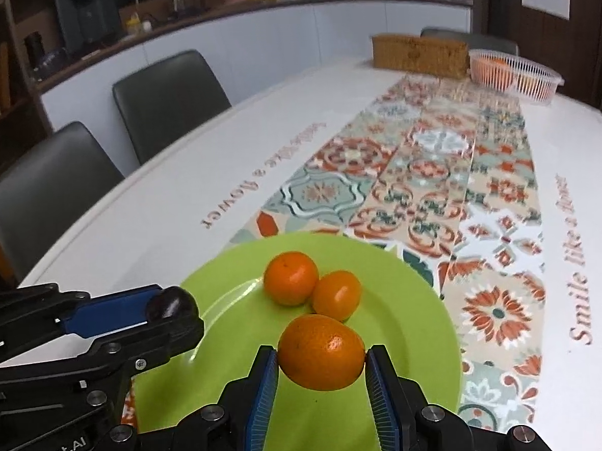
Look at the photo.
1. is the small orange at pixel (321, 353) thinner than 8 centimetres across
yes
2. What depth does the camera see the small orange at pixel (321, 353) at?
about 11.3 centimetres
